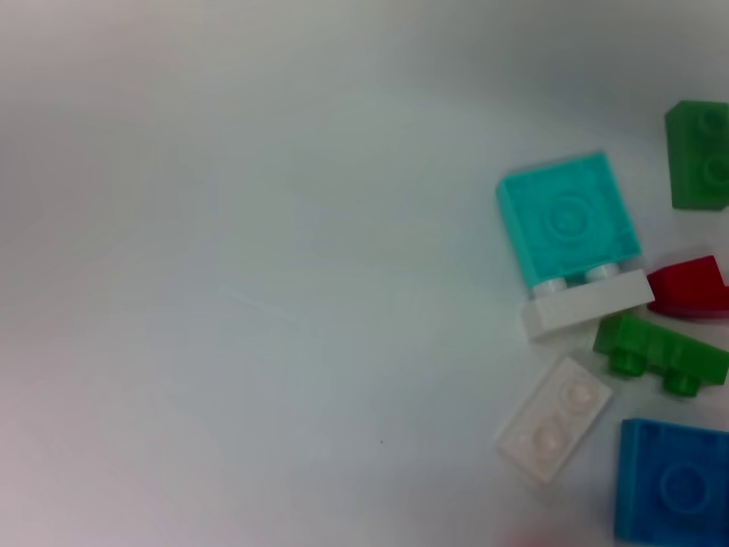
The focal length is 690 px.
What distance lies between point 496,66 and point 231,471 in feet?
0.481

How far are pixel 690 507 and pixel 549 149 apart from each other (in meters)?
0.109

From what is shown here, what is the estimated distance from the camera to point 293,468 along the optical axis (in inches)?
7.39

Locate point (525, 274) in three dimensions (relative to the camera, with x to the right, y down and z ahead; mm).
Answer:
(44, -1, 198)

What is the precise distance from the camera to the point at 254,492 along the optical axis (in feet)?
0.609

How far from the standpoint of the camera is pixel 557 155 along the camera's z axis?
21.6cm

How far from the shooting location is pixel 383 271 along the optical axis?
0.665 ft

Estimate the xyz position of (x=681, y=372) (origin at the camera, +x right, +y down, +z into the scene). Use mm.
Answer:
(84, 26, 190)

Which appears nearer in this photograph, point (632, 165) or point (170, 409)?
point (170, 409)

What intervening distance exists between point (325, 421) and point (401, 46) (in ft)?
0.393

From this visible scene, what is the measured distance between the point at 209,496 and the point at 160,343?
0.143 ft

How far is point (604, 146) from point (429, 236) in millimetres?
63

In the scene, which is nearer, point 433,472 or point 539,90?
point 433,472

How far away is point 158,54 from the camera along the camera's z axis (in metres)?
0.215

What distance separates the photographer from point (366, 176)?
0.688 feet

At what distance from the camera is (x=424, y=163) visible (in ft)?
0.695

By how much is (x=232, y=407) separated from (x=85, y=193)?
0.076 meters

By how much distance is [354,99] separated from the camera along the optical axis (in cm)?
21.6

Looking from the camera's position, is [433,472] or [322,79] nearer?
[433,472]

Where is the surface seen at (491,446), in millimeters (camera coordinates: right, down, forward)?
(33, 47, 193)

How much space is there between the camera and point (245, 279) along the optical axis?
20.0cm
